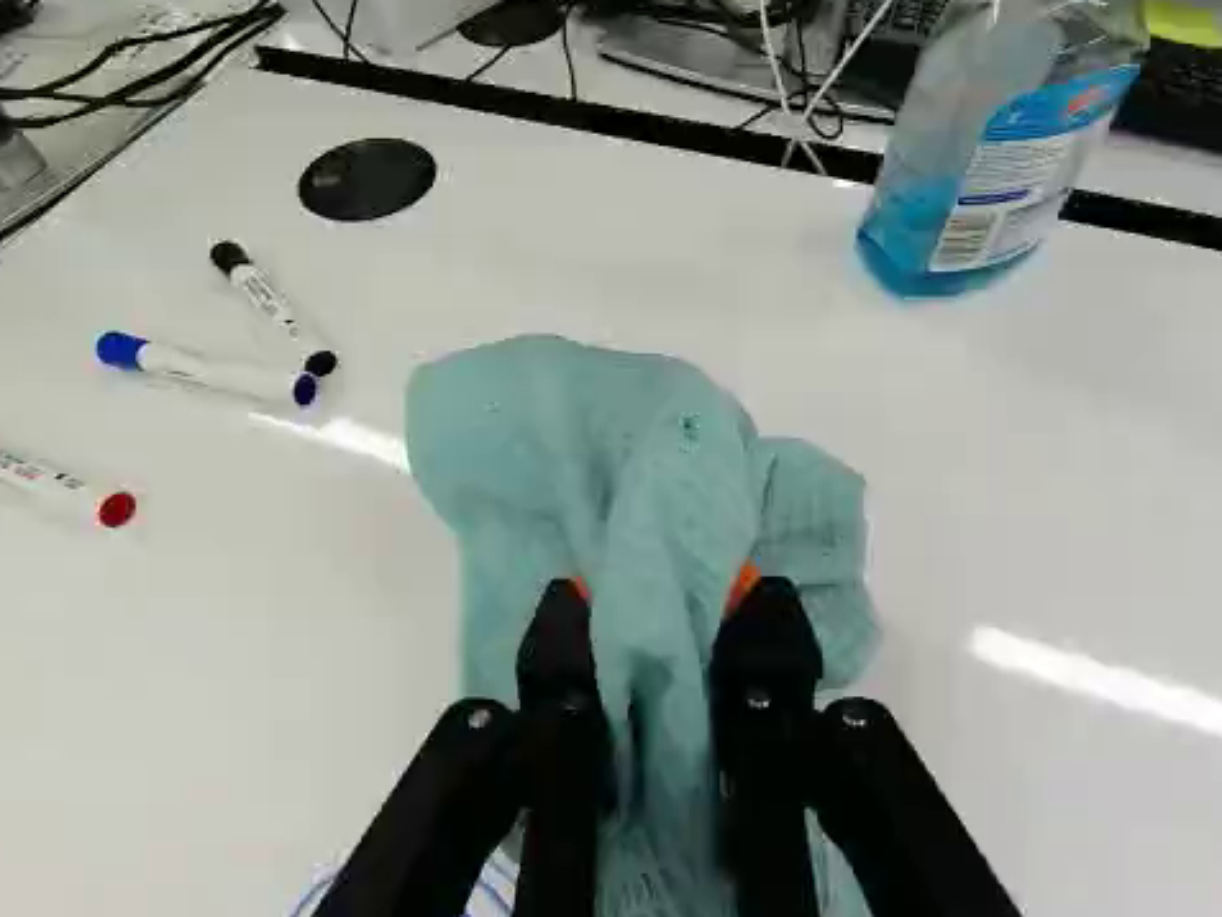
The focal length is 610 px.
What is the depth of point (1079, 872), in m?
0.21
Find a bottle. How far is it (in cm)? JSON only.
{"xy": [1028, 67], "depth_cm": 25.3}
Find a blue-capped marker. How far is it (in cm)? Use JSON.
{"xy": [134, 354], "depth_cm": 31.6}
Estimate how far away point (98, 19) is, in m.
0.62
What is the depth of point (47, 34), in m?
0.61
